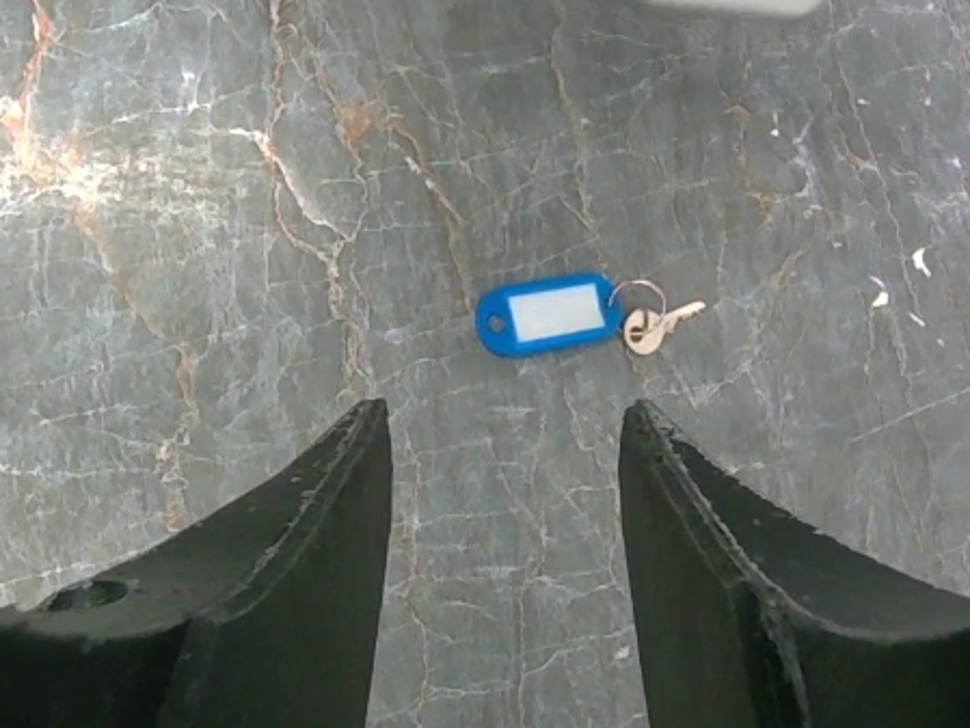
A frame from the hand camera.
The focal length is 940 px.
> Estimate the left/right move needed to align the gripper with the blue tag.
12mm to the right
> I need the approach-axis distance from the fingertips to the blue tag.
approx. 100mm
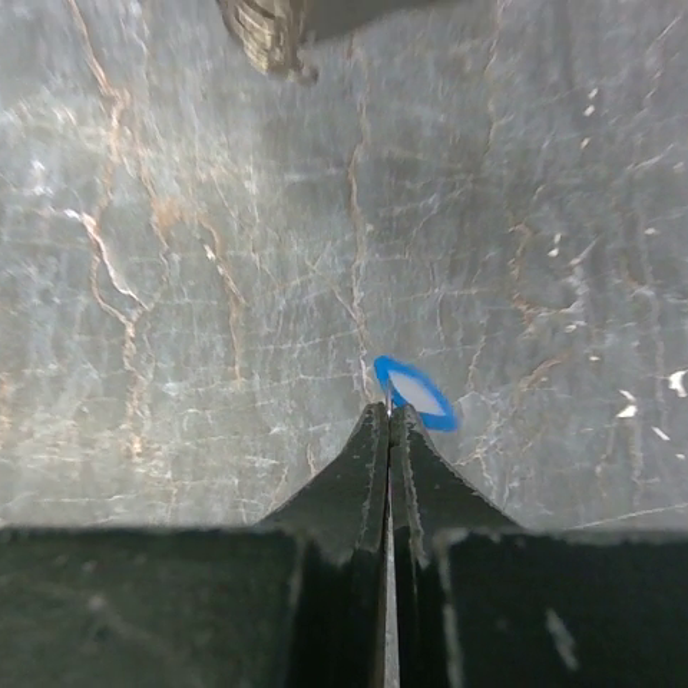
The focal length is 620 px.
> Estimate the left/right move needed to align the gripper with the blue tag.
7mm to the right
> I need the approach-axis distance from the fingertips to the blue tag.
approx. 59mm
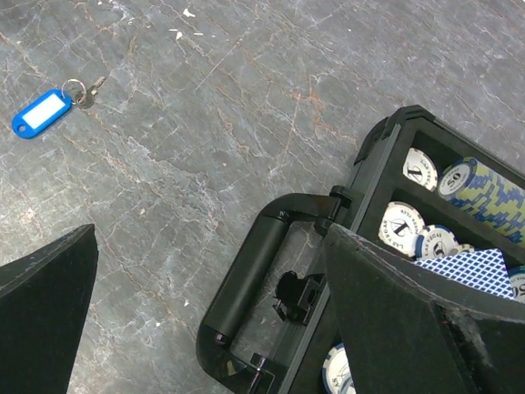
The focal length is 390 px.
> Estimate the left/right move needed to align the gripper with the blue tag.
122mm to the left
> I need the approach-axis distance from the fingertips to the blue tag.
approx. 152mm
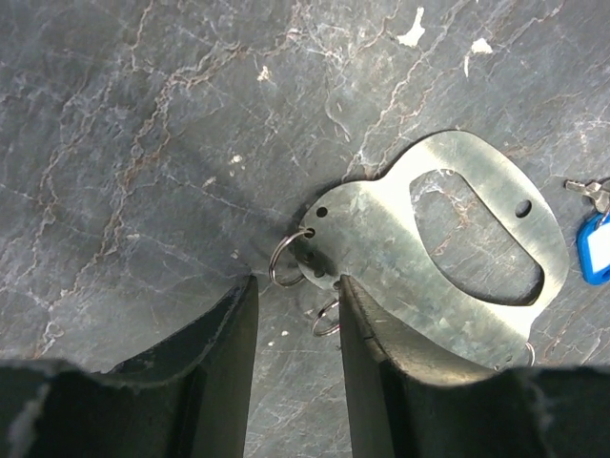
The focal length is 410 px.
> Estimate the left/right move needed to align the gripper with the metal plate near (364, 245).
25mm to the right
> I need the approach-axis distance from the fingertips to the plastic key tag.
approx. 35mm
